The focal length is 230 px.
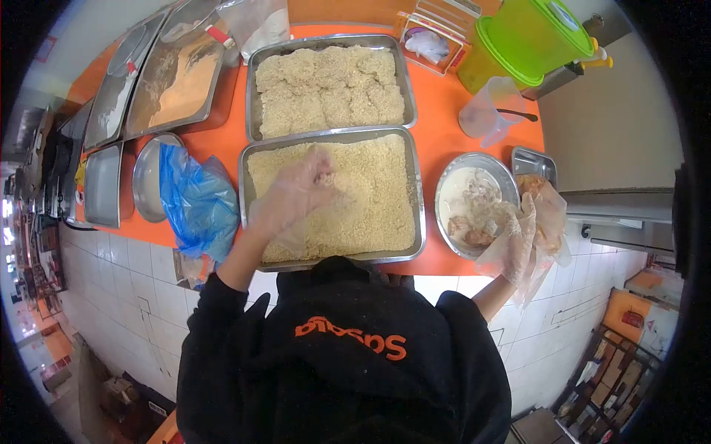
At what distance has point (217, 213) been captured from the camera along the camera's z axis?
1.482 feet

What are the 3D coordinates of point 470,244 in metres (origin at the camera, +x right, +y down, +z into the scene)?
(0.298, 0.054, 0.472)

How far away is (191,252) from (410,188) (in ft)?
1.56

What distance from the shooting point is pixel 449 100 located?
485mm

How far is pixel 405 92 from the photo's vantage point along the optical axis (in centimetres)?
45.2

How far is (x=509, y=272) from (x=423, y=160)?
0.33 metres

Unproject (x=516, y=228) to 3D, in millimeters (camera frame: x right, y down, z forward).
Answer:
(315, 13, 322)

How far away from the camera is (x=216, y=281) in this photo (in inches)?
13.12

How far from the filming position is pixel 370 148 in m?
0.48

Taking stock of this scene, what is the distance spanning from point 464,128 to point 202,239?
648 millimetres

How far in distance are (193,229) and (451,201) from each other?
55.9cm

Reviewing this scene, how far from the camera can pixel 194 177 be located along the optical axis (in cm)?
38.4

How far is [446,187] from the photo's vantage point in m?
0.47

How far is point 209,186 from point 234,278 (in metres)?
0.22

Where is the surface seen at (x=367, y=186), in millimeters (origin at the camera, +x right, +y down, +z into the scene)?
(53, -75, 485)

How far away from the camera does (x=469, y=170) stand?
1.510ft

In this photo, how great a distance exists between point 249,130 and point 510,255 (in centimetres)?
59.1

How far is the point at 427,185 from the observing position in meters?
0.53
